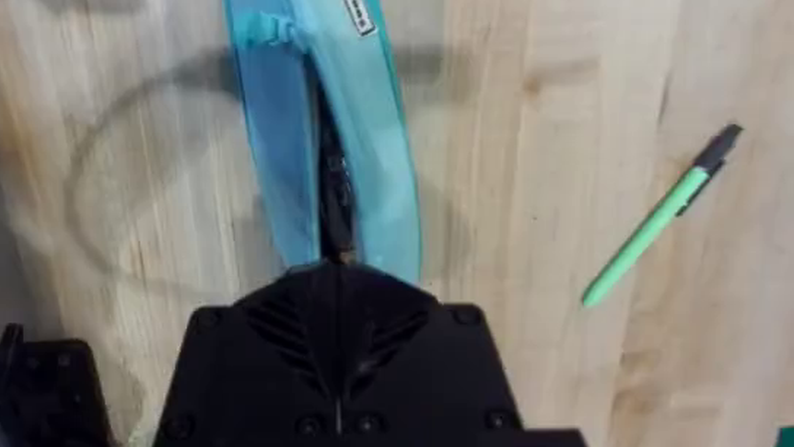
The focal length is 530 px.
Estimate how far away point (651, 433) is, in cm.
42.2
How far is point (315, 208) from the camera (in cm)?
25.4
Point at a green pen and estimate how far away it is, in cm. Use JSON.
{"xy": [663, 218], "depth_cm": 34.9}
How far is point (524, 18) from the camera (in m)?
0.308
